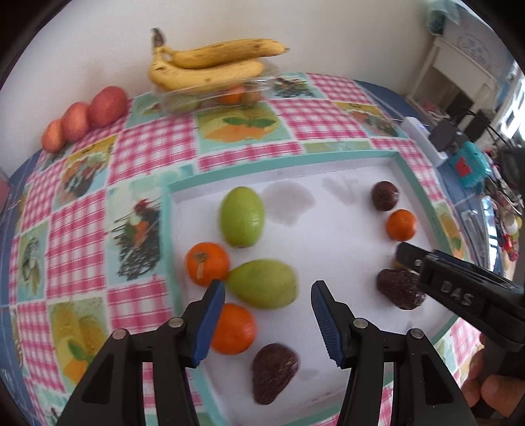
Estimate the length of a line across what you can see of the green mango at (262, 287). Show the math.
Actual span ≈ 3.7 cm
Edge pixels: (262, 259), (262, 308)
Span in the image = 308 − 259 = 49 px
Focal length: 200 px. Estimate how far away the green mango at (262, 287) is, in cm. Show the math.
Depth = focal length × actual span ÷ span in the image = 200 × 3.7 ÷ 49 = 15.1 cm
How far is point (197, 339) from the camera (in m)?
0.066
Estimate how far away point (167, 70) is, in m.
0.177
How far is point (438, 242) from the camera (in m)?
0.185
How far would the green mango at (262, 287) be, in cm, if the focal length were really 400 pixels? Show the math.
Depth = focal length × actual span ÷ span in the image = 400 × 3.7 ÷ 49 = 30.2 cm
